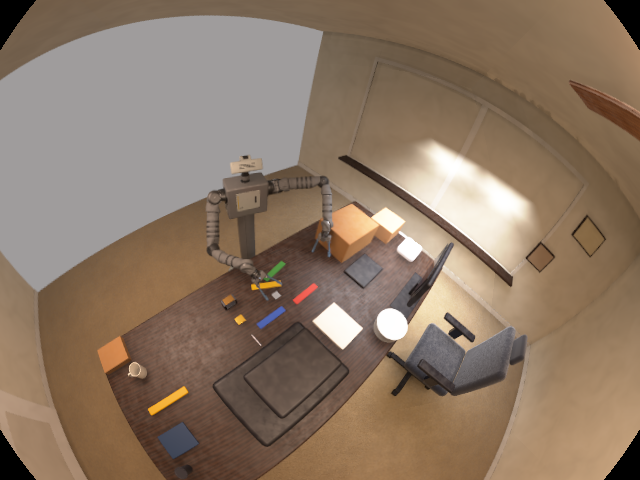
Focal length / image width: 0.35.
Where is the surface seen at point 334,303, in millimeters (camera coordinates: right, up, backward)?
(104, -454, -1555)

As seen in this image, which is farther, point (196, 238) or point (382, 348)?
point (196, 238)

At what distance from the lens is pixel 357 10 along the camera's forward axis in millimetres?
1069

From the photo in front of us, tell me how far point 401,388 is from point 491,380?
1034 mm

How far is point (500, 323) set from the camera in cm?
259.0

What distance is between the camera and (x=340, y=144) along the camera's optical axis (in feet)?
11.423

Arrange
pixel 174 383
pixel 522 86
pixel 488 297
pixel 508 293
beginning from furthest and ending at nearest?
pixel 488 297, pixel 508 293, pixel 522 86, pixel 174 383

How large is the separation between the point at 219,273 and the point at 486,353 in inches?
109.47

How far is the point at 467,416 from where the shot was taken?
1.609m

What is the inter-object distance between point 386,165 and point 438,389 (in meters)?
2.895

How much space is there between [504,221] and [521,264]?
663 mm

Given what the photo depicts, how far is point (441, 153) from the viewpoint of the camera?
2427 millimetres

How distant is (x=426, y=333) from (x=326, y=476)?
1619mm

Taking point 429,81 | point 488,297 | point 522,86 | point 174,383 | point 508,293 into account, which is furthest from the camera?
point 488,297

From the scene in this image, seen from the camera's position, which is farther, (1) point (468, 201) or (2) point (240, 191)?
(1) point (468, 201)

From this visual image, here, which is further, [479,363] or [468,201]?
[468,201]

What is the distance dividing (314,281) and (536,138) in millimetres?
2809

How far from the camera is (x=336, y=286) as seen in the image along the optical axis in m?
1.688

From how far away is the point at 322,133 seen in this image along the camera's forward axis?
3.622 metres

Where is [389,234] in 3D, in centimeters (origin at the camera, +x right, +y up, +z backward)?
(65.2, 5.2, -203.5)

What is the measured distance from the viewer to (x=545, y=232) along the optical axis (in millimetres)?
1753

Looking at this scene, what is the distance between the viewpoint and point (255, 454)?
78.8 centimetres

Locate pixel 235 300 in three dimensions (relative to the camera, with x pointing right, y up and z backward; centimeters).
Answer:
(-56.2, -40.2, -138.1)
